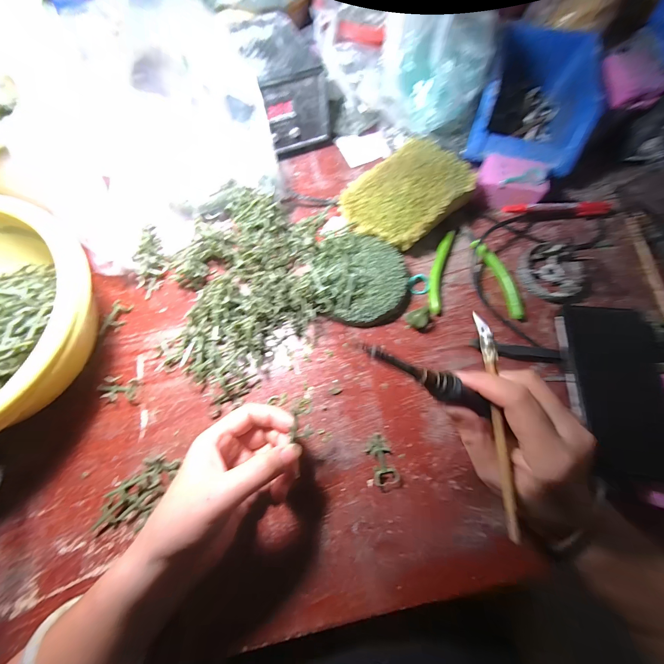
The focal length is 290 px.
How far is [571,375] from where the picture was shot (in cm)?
28.8

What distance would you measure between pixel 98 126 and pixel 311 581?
51.5 cm

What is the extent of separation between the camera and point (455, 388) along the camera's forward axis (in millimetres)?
202

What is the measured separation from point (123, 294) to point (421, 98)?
0.39 meters

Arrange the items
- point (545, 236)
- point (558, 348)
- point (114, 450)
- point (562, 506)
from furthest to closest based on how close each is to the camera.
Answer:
point (545, 236) → point (558, 348) → point (114, 450) → point (562, 506)

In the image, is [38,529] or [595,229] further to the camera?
[595,229]

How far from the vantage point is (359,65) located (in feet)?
1.14

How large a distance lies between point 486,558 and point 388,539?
8.6 centimetres

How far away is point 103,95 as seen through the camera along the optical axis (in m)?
0.32

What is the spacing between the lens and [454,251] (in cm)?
34.9

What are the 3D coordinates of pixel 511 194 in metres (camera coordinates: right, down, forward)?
(0.208, -0.159, 0.339)

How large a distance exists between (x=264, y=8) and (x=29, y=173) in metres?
0.33

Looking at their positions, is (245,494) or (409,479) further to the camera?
(409,479)

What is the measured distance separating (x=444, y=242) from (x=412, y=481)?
258 mm

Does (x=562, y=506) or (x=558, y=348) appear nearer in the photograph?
(x=562, y=506)

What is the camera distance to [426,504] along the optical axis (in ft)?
0.86

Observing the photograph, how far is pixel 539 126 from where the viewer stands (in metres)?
0.39

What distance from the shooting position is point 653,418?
11.05 inches

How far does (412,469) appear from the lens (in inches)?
10.70

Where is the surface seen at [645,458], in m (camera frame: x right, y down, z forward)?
(0.298, 0.121, 0.278)

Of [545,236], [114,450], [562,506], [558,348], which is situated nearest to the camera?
[562,506]

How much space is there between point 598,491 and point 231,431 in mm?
281

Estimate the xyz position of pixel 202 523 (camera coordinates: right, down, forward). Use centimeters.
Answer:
(-8.1, 12.0, 18.4)
